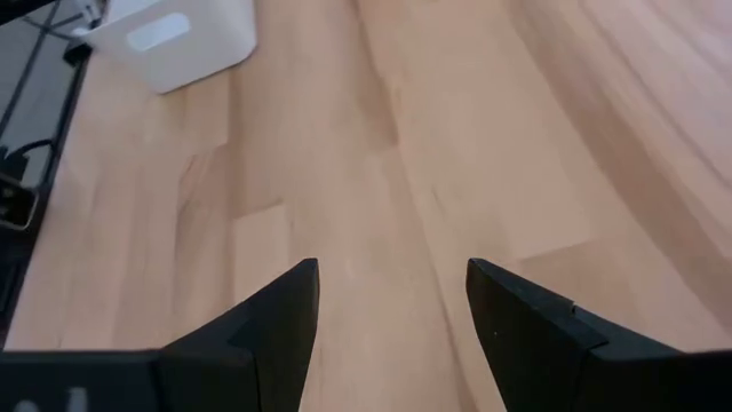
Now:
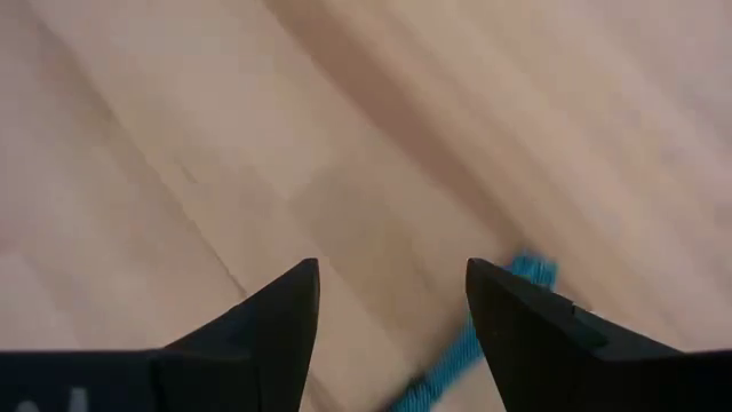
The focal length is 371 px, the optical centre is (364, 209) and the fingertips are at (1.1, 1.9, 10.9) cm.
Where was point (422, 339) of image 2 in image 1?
out of view
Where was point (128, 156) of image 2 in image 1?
[393, 171]
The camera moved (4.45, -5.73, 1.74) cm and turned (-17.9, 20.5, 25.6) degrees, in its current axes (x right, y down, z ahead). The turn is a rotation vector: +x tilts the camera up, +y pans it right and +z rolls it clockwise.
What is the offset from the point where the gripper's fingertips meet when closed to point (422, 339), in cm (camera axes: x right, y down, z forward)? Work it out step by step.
In image 1: out of view, so can't triangulate
Depth ≈ 19.5 cm
Right of the camera = (x − centre x) × depth ÷ focal length = (422 − 364) × 19.5 ÷ 371 = 3.0 cm
Down from the camera = (y − centre y) × depth ÷ focal length = (339 − 209) × 19.5 ÷ 371 = 6.8 cm
From the fingertips = (right, down, depth) − fingertips = (3.0, 6.8, 19.5) − (1.1, 1.9, 10.9) = (1.9, 4.9, 8.6) cm
Is that point where the fingertips would close? no
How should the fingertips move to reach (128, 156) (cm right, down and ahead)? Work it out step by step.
In image 1: (393, 171)
Lens distortion: small
With the camera's turn undone = (393, 171) rotated by (17.9, -20.5, -25.6) degrees = (206, 66)
Disparity in y = 66 − 156 = -90 px
Pixels from centre = 66 − 209 = -143 px
Depth = (focal length × move down − pixels from centre × move ahead) ÷ disparity = (371 × (-5.73) − (-143) × 1.74) ÷ (-90) = (-2125.83 − (-248.82)) ÷ (-90) = -1877.01 ÷ (-90) = 20.9 cm
Right of the camera = (x − centre x) × depth ÷ focal length = (128 − 364) × 20.9 ÷ 371 = -13.3 cm
Down from the camera = (y − centre y) × depth ÷ focal length = (156 − 209) × 20.9 ÷ 371 = -3.0 cm
From the fingertips = (right, down, depth) − fingertips = (-13.3, -3.0, 20.9) − (1.1, 1.9, 10.9) = (-14.4, -4.9, 10.0) cm
Is that point where the fingertips would close? no
